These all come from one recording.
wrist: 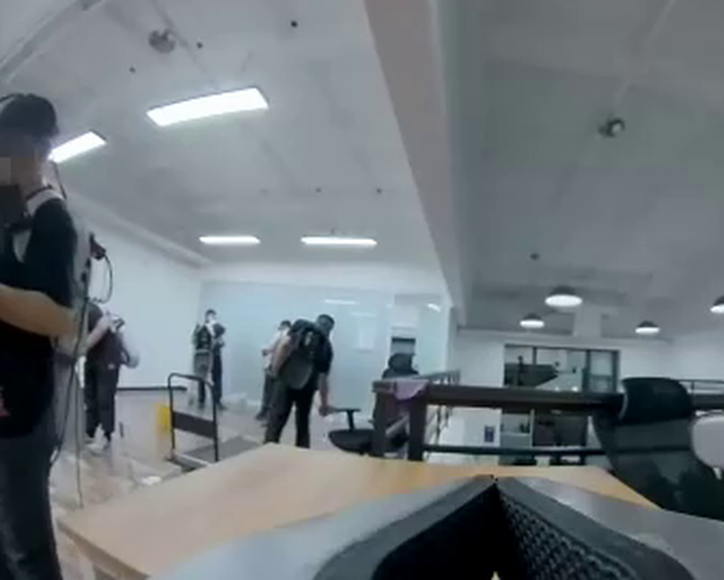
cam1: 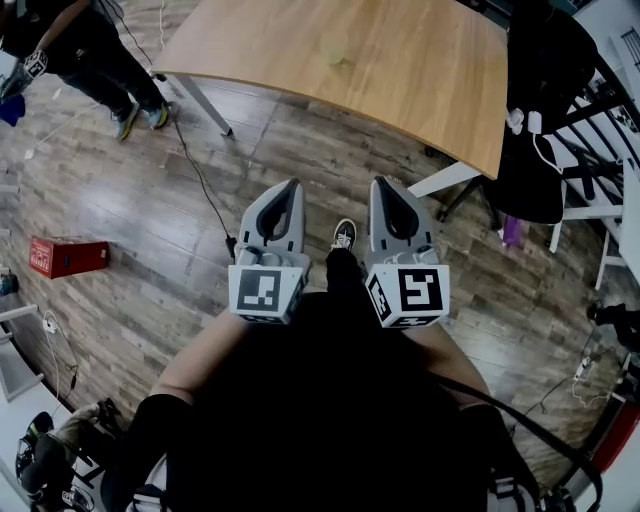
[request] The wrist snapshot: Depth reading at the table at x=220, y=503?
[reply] around 0.70 m
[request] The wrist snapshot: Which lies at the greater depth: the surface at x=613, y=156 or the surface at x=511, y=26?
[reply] the surface at x=613, y=156
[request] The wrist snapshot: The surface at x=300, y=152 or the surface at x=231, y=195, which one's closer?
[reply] the surface at x=300, y=152
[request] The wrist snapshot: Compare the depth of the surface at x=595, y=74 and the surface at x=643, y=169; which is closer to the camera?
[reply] the surface at x=595, y=74
